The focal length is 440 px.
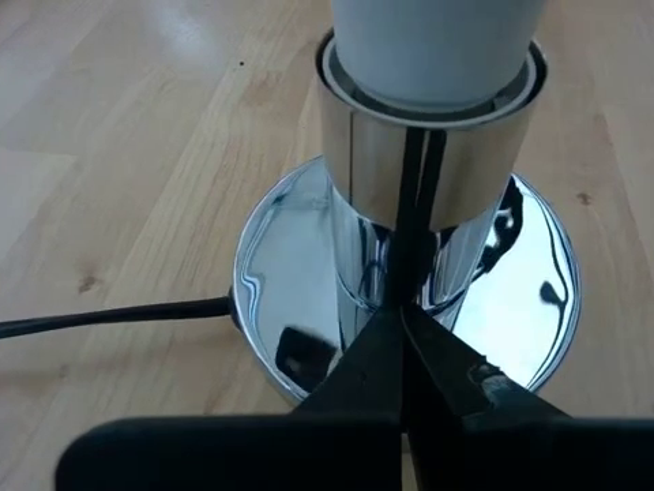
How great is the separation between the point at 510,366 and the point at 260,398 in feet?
0.221

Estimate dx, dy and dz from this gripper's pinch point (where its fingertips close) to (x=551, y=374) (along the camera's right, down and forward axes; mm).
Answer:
(41, 14, 3)

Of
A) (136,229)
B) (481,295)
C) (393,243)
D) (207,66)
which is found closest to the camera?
(393,243)

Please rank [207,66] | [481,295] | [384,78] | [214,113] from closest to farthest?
1. [384,78]
2. [481,295]
3. [214,113]
4. [207,66]

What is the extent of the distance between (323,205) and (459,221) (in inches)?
2.39

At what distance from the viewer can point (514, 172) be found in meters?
0.162

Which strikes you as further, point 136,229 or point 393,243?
point 136,229

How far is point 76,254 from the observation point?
15.7 centimetres

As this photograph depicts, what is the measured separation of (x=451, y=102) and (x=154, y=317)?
10.7 centimetres

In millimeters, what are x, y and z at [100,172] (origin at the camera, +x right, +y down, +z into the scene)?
(-89, -29, 180)

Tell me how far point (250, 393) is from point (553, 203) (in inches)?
4.76

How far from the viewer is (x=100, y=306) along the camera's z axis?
14.4 centimetres

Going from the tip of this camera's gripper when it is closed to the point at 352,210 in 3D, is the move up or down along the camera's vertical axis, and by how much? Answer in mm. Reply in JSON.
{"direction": "up", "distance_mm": 27}

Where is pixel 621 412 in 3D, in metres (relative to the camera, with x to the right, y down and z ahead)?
(0.079, 0.045, 0.111)

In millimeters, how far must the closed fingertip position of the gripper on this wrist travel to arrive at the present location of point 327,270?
27

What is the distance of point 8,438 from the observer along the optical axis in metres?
0.122

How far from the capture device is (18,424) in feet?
0.408

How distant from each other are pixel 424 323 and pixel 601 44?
200 mm

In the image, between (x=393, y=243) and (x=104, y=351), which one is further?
(x=104, y=351)

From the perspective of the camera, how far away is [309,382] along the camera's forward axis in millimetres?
110

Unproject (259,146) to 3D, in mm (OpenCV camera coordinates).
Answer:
(-27, -40, 182)

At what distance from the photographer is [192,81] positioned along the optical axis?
21.1cm

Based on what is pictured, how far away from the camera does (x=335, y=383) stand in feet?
0.219

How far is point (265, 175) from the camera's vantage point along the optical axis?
0.172 metres

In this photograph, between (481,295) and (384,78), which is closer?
(384,78)

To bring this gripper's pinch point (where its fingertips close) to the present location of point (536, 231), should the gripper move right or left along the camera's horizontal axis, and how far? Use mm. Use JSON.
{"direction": "right", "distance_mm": 47}

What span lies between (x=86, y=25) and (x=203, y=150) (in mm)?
131
